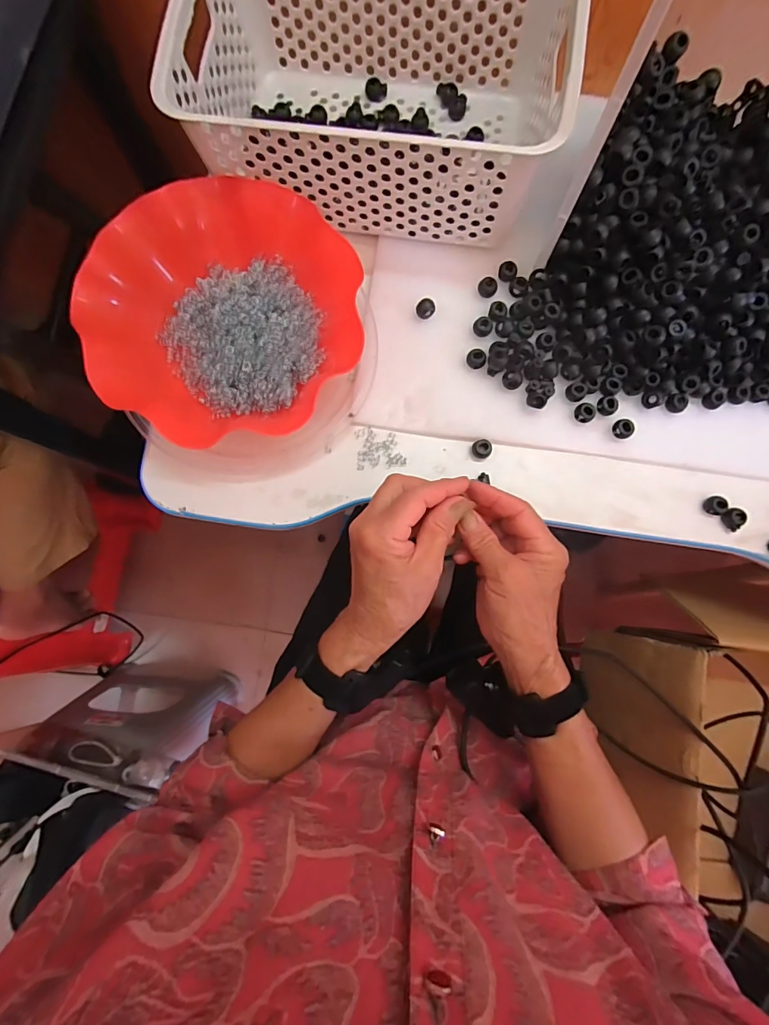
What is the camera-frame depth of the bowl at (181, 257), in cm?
36.5
